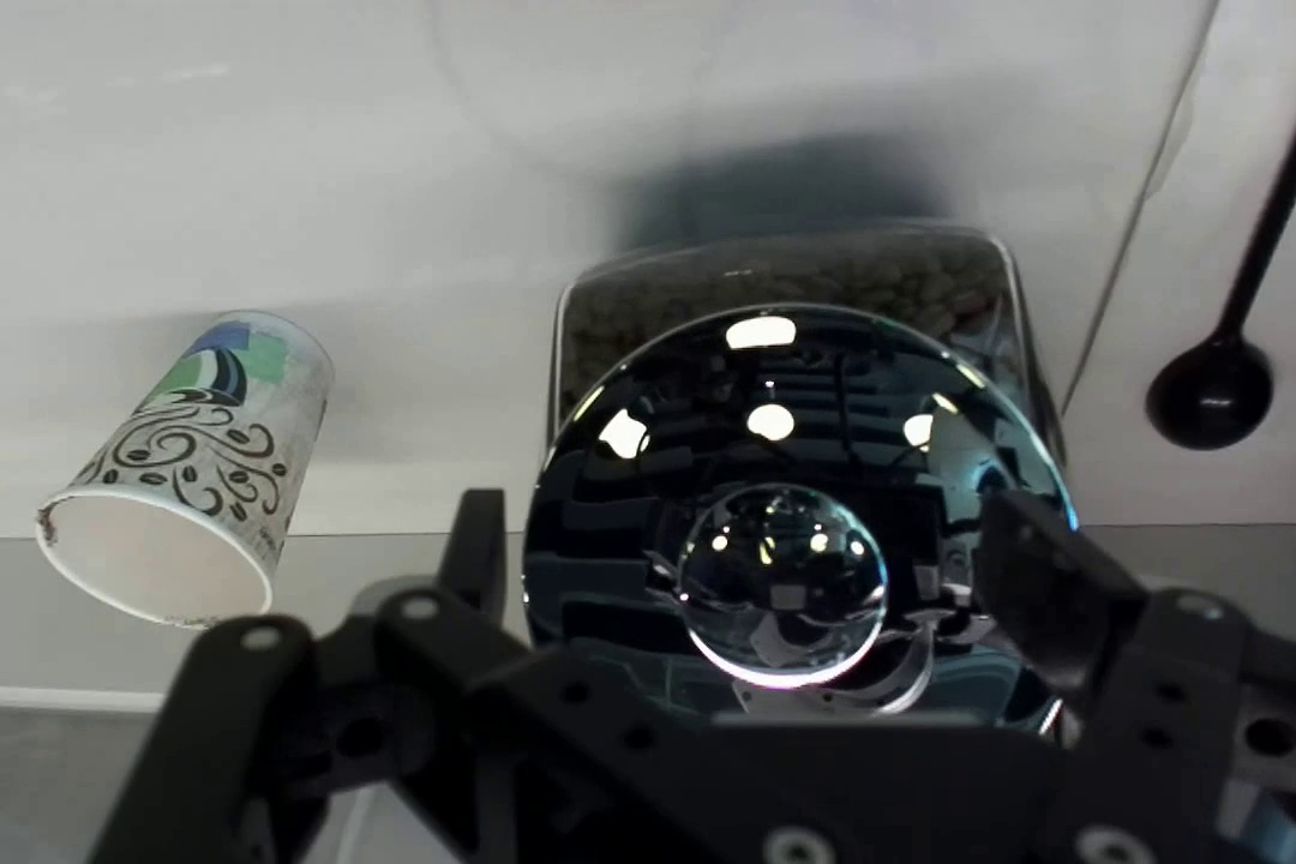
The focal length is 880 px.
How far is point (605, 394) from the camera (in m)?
0.22
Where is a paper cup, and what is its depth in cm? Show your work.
Position in the image: (163, 541)
Endpoints: (110, 604), (331, 368)
Size in pixels = √((331 − 110)² + (604 − 368)²) = 323 px
Real size ≈ 13.0 cm
Distance from the camera = focal length × real size ÷ size in pixels = 880 × 13.0 ÷ 323 = 35.4 cm
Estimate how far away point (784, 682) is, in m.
0.19
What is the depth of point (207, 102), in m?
0.31
